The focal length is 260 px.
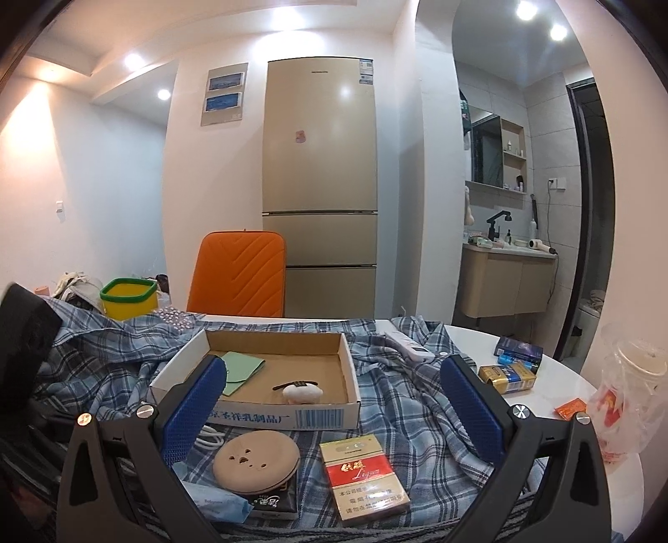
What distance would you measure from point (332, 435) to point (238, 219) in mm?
1614

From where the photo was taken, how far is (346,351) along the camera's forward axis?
0.35 metres

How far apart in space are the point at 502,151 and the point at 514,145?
0.653ft

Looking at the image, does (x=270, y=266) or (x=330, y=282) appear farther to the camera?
(x=330, y=282)

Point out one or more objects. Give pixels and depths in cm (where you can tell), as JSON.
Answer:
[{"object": "small plush toy", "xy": [301, 392], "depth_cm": 27.3}, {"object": "plastic bag", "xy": [626, 401]}, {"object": "shallow cardboard box", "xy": [348, 368]}, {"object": "white table", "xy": [543, 401]}, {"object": "red cigarette pack", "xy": [363, 480], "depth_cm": 16.5}, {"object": "blue plaid cloth", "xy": [396, 384], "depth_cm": 32.6}]

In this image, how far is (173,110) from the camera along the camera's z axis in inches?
52.65

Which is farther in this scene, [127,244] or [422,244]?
[127,244]

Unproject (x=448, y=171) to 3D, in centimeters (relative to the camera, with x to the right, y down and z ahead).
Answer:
(58.9, -56.5, 114.1)

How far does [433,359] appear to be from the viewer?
35.3 cm

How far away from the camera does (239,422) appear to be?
0.23 meters

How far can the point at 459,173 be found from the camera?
3.744ft

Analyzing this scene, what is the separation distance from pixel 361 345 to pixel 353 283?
76.6 centimetres

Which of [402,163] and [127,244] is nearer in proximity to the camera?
[402,163]

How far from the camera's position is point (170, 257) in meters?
1.65

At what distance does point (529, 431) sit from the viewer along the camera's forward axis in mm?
50

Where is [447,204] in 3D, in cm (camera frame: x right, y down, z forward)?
(58.0, -39.7, 118.5)

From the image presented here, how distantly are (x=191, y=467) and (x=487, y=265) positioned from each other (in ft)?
4.87

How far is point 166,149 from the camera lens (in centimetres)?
142.4
